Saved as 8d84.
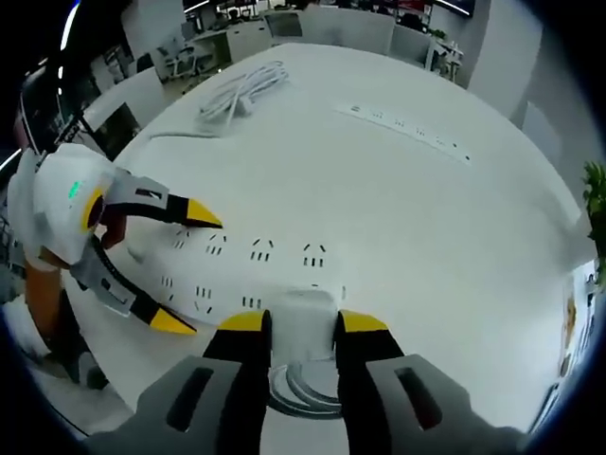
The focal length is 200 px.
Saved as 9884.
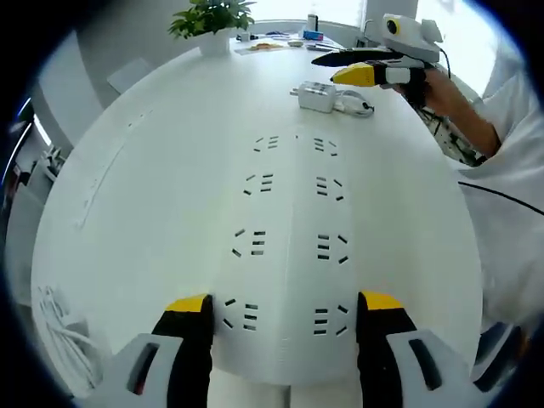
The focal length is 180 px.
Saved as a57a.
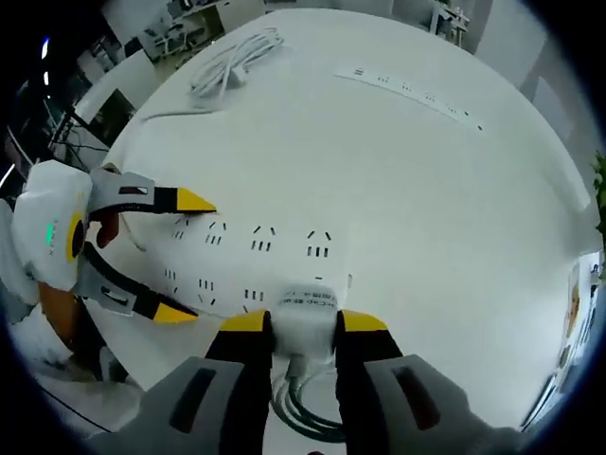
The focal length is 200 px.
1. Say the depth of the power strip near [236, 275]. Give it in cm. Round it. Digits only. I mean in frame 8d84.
16
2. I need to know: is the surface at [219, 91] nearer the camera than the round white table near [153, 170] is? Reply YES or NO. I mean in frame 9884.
NO
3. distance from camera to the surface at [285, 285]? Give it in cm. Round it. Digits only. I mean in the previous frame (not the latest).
9
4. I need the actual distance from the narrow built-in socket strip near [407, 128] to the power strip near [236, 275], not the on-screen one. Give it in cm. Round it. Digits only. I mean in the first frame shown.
34
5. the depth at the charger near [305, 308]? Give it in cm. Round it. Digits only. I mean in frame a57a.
10
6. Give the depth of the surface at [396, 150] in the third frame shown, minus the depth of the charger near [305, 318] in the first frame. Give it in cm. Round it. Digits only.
11
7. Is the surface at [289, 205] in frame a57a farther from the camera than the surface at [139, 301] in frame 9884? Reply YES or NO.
YES
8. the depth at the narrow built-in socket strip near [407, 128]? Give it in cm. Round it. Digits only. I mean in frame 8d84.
28
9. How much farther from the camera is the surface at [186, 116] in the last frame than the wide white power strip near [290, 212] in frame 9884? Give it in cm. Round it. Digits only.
14
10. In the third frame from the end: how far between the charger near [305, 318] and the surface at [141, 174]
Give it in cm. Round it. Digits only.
36
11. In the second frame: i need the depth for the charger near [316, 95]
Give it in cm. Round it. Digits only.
20
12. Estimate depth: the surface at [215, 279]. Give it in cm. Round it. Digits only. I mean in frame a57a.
15
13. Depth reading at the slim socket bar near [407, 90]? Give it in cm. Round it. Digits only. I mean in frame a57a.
23
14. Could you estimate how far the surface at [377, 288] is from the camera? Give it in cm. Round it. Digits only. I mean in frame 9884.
12
